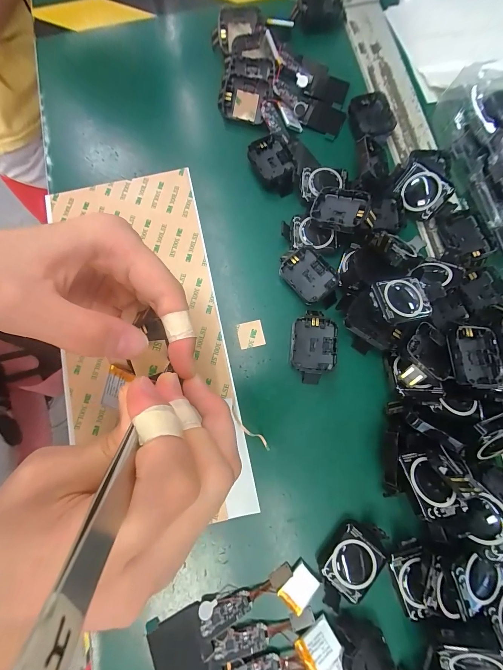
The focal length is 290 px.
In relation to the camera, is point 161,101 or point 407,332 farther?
point 161,101

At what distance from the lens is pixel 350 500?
201 millimetres

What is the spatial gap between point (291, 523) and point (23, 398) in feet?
0.836

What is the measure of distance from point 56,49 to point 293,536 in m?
0.662

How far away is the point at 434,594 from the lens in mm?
170

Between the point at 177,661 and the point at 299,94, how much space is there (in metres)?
0.431

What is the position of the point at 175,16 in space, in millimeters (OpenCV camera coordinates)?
(-75, -313, 282)

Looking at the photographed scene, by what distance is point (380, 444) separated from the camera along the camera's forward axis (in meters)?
0.205

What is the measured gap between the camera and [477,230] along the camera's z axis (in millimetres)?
230

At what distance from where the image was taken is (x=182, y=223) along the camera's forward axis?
0.791 ft

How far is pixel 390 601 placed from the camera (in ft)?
0.613

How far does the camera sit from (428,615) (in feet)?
0.581

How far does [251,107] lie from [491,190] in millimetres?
212

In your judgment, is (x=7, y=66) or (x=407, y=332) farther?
(x=7, y=66)

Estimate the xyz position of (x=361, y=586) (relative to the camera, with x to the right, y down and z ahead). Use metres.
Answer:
(0.069, 0.159, 0.181)

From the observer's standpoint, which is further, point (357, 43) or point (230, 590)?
point (357, 43)

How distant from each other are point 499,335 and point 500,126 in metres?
0.166

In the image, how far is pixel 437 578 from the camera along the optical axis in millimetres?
172

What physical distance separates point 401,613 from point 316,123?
37.8 cm

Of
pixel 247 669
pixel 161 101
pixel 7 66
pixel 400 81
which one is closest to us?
pixel 247 669

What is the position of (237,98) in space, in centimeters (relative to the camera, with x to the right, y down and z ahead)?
(-1.2, -20.9, 25.3)

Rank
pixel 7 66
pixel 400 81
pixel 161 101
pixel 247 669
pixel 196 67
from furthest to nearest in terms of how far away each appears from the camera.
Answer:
pixel 7 66, pixel 161 101, pixel 196 67, pixel 400 81, pixel 247 669

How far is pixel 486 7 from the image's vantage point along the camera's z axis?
0.911 feet
